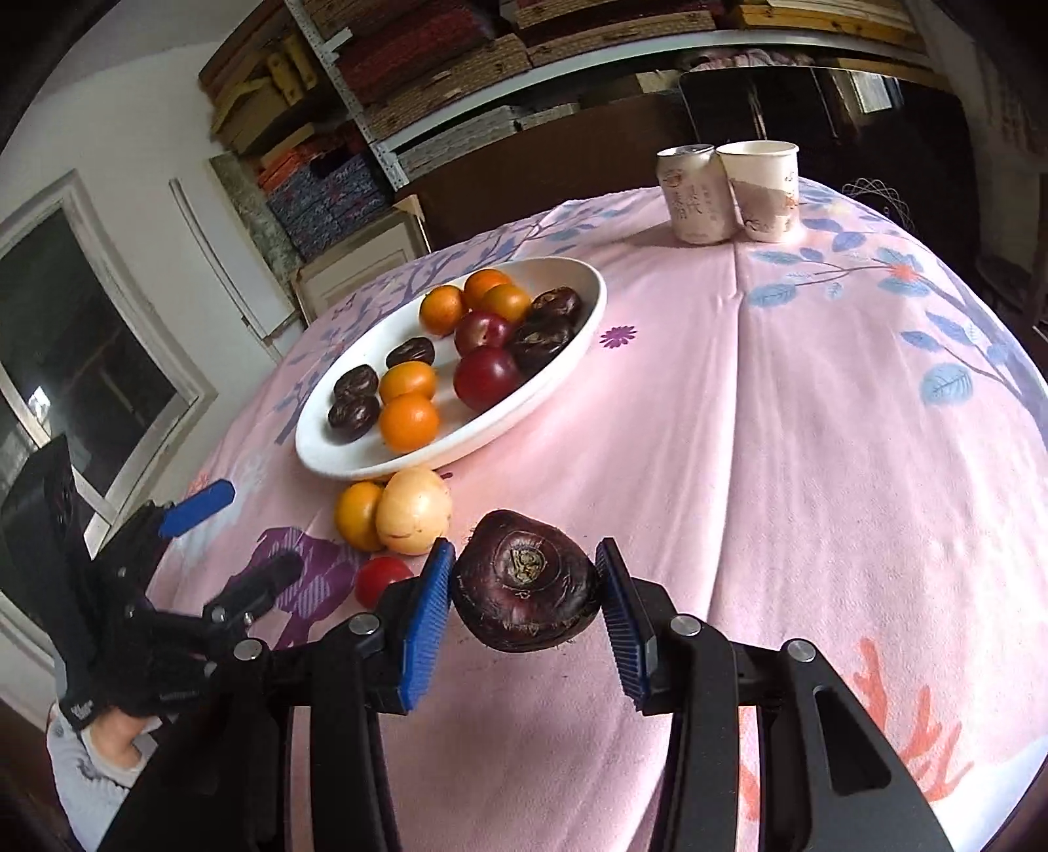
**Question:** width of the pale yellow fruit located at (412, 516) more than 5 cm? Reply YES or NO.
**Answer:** NO.

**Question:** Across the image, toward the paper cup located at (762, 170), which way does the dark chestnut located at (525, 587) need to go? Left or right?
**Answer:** right

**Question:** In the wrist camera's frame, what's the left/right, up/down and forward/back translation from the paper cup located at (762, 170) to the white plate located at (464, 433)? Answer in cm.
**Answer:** 21.2 to the left, 20.9 down, 2.9 back

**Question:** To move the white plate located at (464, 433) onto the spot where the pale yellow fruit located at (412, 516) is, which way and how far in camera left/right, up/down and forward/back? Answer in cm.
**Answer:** 2.2 to the left, 3.8 down, 1.1 back

